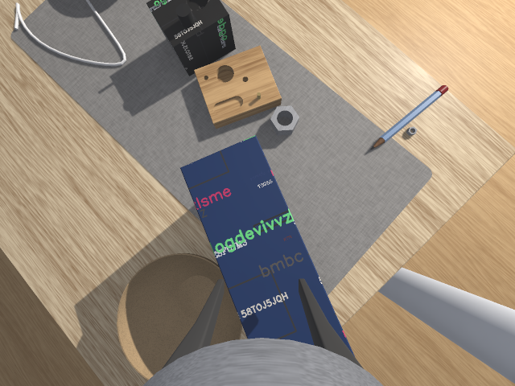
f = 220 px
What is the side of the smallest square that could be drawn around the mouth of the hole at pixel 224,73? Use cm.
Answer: 2.4
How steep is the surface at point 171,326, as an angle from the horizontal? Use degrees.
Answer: 48
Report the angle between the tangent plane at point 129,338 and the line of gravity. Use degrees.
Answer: 14
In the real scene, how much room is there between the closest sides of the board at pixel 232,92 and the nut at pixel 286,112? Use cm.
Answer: 0.8
